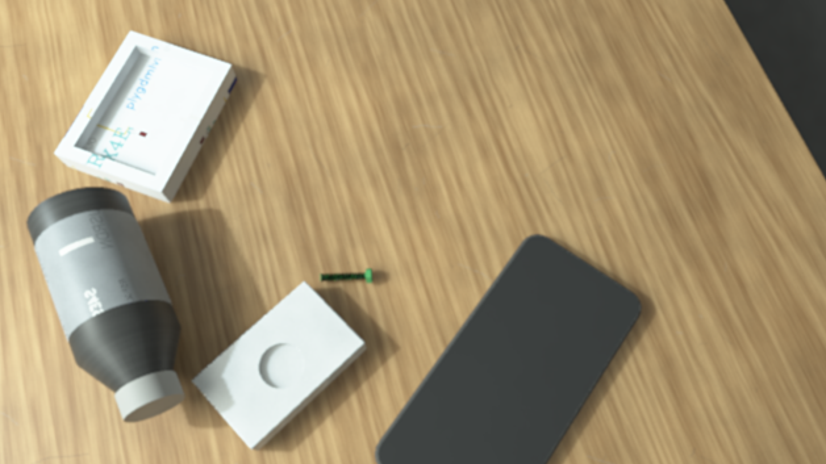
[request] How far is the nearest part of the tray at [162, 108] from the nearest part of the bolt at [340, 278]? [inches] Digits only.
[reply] 4.0
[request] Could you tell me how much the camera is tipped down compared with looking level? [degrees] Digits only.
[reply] 68
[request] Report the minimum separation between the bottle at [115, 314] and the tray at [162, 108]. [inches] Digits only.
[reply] 0.5
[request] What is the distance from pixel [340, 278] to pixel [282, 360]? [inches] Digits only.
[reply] 2.2
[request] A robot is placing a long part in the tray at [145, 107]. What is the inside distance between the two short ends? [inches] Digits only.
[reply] 3.0
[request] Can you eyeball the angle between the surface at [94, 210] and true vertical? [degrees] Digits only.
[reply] 58
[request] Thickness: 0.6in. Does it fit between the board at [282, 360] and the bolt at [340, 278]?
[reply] No.
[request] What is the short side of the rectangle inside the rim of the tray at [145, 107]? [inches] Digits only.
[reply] 2.1
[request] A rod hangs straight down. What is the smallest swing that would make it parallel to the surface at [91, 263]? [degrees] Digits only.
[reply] 81
